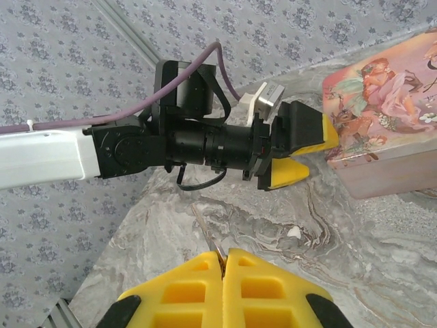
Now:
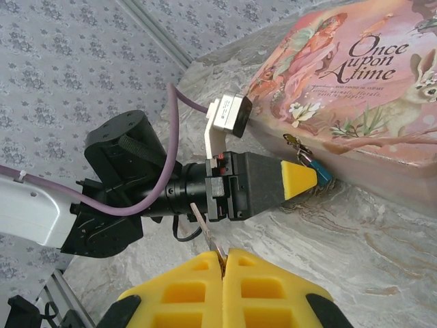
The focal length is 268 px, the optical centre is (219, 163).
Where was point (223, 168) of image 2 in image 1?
moved
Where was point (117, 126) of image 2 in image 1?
moved
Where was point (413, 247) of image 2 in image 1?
[394, 303]
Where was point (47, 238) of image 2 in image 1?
moved
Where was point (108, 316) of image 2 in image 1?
on the gripper
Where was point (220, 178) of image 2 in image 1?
moved
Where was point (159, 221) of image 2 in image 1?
moved
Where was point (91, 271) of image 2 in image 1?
[98, 303]
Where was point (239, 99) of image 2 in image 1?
moved
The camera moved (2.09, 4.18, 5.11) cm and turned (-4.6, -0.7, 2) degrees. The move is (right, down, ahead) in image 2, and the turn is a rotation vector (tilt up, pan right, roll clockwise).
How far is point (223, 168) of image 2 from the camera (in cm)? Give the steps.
Match in image 1: it moved, so can't triangulate
Depth: about 24.4 cm
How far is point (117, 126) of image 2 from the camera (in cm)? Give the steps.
Match in image 1: it moved, so can't triangulate
Depth: about 24.8 cm
